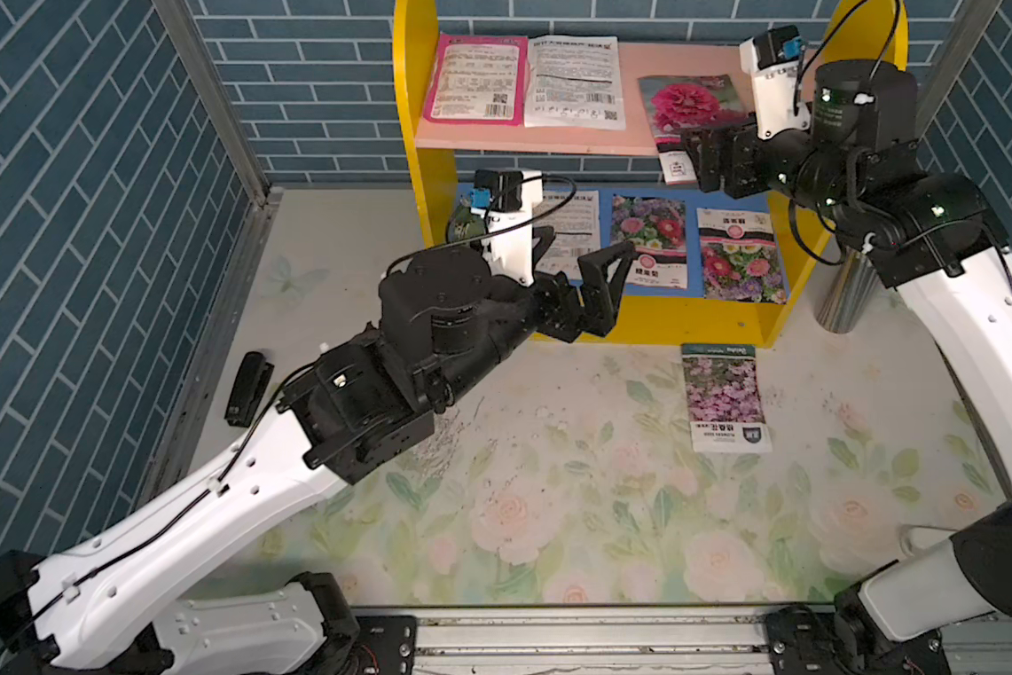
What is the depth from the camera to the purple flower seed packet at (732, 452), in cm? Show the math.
Opposite edges: (693, 452), (771, 453)
Actual size ~ 10.8 cm
Size in the image = sqrt((771 - 693)**2 + (453 - 452)**2) = 78 px
Focal length ~ 650 px
Distance = focal length * actual size / size in the image = 650 * 10.8 / 78 = 90.0 cm
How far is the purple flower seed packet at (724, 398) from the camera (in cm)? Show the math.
Opposite edges: (687, 403), (761, 394)
Actual size ~ 11.0 cm
Size in the image = sqrt((761 - 687)**2 + (403 - 394)**2) = 75 px
Distance = focal length * actual size / size in the image = 650 * 11.0 / 75 = 95.3 cm
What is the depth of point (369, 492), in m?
0.873
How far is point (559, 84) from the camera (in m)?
0.766
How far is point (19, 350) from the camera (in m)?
0.697
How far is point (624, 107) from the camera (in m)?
0.749
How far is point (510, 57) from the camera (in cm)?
80.3
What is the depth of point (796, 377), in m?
0.984
